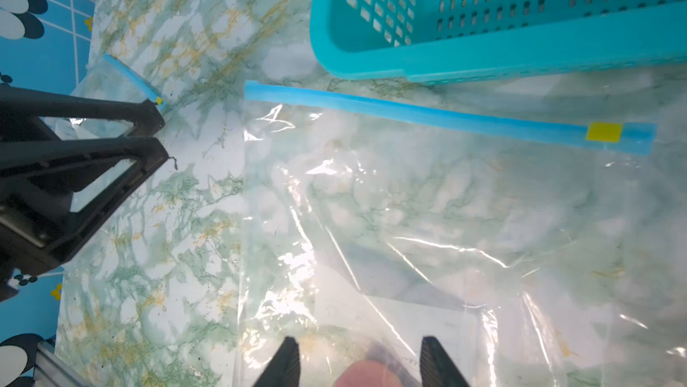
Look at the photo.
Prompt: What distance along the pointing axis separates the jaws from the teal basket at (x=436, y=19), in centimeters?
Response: 20.5

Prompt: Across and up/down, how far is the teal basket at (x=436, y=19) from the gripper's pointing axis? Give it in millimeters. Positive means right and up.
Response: [68, 108]

